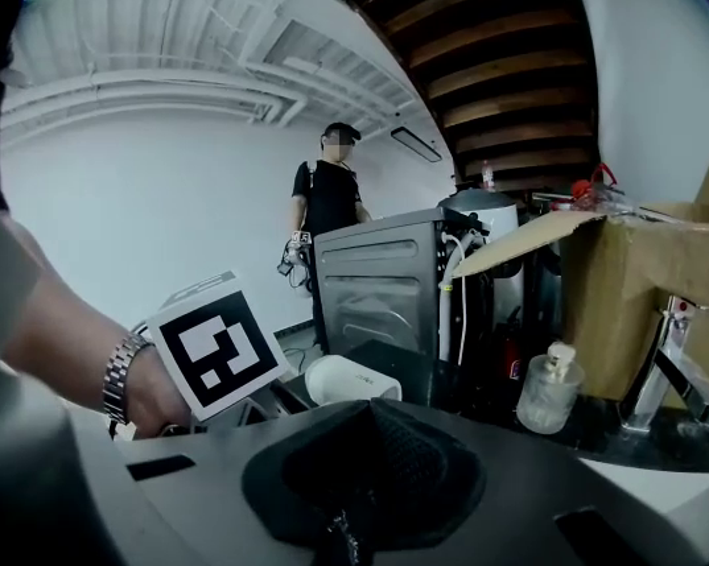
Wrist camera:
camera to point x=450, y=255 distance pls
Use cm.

approx. 47.5 centimetres

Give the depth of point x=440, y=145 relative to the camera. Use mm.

approx. 3018 millimetres

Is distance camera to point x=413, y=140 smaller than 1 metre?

no

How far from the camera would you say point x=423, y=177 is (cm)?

approx. 347.2 centimetres

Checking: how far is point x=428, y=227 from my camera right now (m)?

approx. 0.435 metres

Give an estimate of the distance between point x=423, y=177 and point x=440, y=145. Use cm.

approx. 66.5 centimetres

